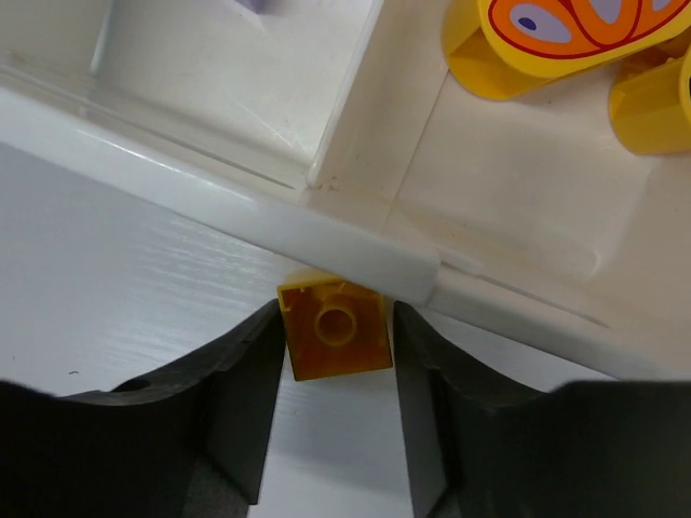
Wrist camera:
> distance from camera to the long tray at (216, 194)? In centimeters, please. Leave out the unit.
7.0
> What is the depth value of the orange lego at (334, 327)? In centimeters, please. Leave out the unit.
13.3
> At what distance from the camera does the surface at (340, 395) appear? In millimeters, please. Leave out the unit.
158
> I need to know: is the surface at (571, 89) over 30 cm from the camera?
nope
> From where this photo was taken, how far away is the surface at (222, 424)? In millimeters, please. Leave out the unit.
78
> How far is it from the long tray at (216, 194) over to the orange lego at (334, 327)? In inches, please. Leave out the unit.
2.9
